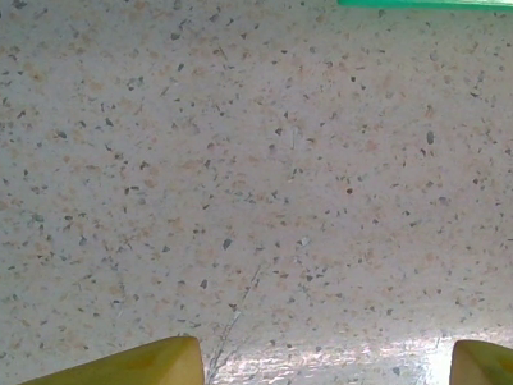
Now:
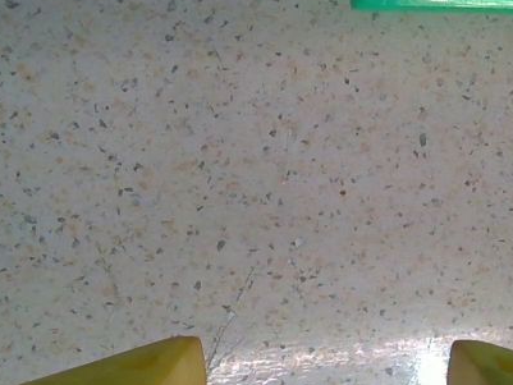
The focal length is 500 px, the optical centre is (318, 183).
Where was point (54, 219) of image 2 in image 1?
[61, 217]
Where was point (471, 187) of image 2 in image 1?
[479, 185]
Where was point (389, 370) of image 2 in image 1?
[396, 369]
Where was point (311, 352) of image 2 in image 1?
[318, 351]
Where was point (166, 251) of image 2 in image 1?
[173, 249]
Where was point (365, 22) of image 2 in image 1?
[371, 19]
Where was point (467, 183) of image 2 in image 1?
[475, 181]
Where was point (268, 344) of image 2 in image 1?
[274, 343]
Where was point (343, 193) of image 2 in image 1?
[349, 192]
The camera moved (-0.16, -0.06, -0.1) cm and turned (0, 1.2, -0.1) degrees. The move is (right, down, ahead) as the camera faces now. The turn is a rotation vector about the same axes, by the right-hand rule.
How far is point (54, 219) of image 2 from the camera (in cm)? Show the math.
Match in image 1: (61, 217)
Lens distortion: small
Without the rotation = (61, 217) rotated by (0, -1.2, 0.1) degrees = (48, 217)
Disparity in x = 48 − 54 = -6 px, too small to triangulate
Depth by eye ≈ 18.4 cm
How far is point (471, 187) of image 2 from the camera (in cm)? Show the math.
Match in image 1: (479, 185)
Lens distortion: small
Without the rotation = (479, 185) rotated by (0, -1.2, 0.1) degrees = (468, 185)
Disparity in x = 468 − 471 = -3 px, too small to triangulate
Depth by eye ≈ 22.2 cm
